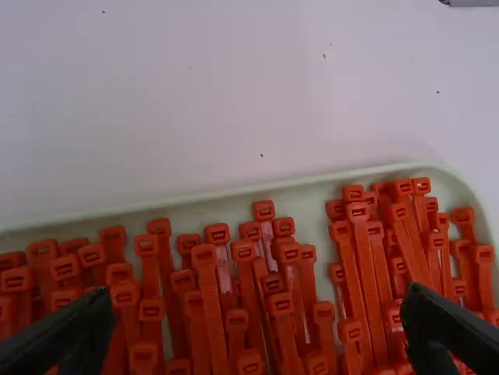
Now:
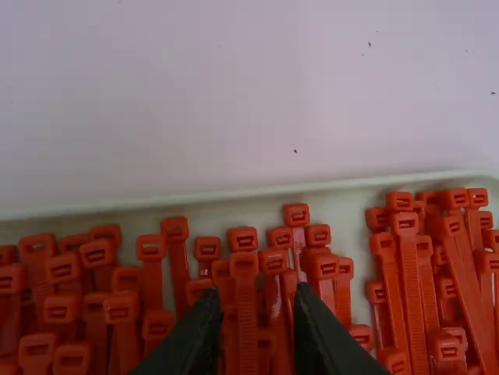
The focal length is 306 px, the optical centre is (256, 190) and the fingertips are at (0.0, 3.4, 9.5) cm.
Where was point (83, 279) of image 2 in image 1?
[82, 276]
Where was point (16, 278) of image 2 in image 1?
[27, 277]
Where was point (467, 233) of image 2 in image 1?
[415, 217]
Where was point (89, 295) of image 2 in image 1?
[89, 288]
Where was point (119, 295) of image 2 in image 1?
[123, 284]
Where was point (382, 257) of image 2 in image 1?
[339, 242]
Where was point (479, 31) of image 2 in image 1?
[423, 38]
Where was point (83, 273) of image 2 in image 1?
[81, 271]
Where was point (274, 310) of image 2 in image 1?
[247, 292]
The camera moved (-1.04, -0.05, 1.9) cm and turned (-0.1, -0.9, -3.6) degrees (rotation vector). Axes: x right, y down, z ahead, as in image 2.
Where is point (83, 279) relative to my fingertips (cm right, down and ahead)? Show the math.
Same point in image 1: (82, 276)
Lens distortion: small
With the camera's turn undone = (82, 276) rotated by (0.1, 0.9, 3.6) degrees = (83, 264)
Disparity in y = 264 − 279 = -15 px
Pixels from centre = 264 − 190 = 74 px
Depth = (focal length × move down − pixels from centre × move ahead) / disparity = (306 × (-0.05) − 74 × 1.9) / (-15) = (-15.3 − 140.6) / (-15) = -155.9 / (-15) = 10.4 cm
Right of the camera = (x − centre x) × depth / focal length = (83 − 256) × 10.4 / 306 = -5.9 cm
Down from the camera = (y − centre y) × depth / focal length = (279 − 190) × 10.4 / 306 = 3.0 cm
Offset = (right, down, depth) − fingertips = (-5.9, 3.0, 10.4) − (0.0, 3.4, 9.5) = (-5.9, -0.4, 0.9) cm
Is that point where the fingertips would close? no
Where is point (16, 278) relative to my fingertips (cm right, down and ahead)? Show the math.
Same point in image 1: (27, 277)
Lens distortion: small
With the camera's turn undone = (27, 277) rotated by (0.1, 0.9, 3.6) degrees = (30, 261)
Disparity in y = 261 − 278 = -17 px
Pixels from centre = 261 − 190 = 71 px
Depth = (focal length × move down − pixels from centre × move ahead) / disparity = (306 × (-0.05) − 71 × 1.9) / (-17) = (-15.3 − 134.9) / (-17) = -150.2 / (-17) = 8.8 cm
Right of the camera = (x − centre x) × depth / focal length = (16 − 256) × 8.8 / 306 = -6.9 cm
Down from the camera = (y − centre y) × depth / focal length = (278 − 190) × 8.8 / 306 = 2.5 cm
Offset = (right, down, depth) − fingertips = (-6.9, 2.5, 8.8) − (0.0, 3.4, 9.5) = (-6.9, -0.9, -0.7) cm
Is that point where the fingertips would close? no
